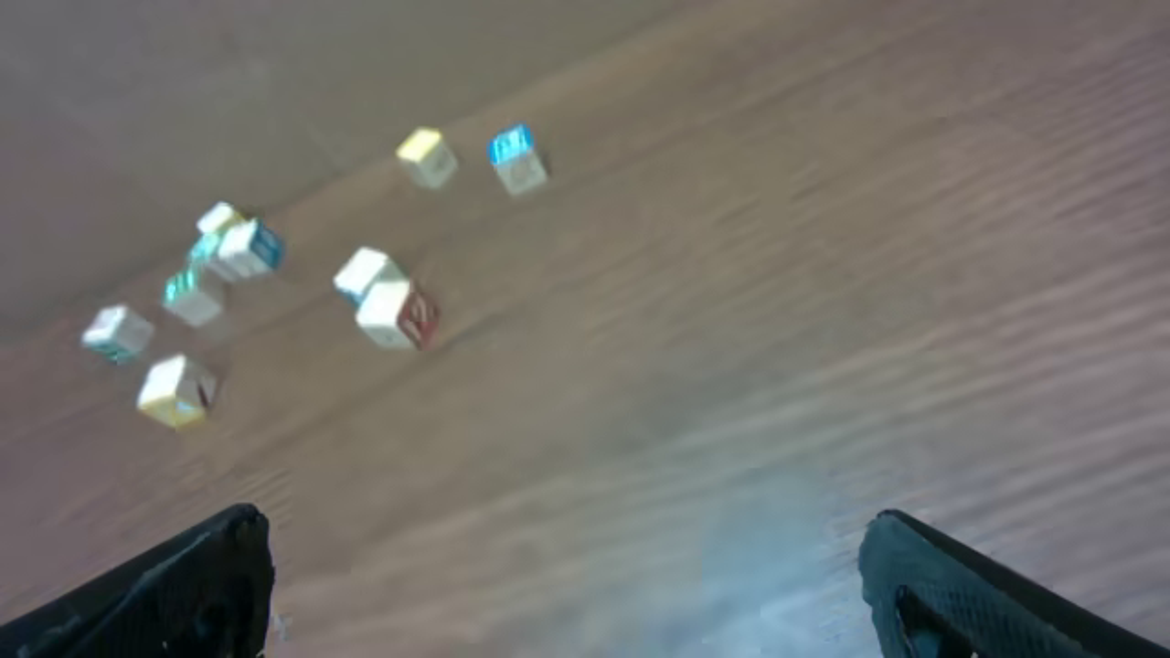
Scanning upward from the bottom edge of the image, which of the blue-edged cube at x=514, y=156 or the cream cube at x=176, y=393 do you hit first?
the cream cube
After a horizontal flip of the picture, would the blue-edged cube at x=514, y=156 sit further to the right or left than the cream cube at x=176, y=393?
left
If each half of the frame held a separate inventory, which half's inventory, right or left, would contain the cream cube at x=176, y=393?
left
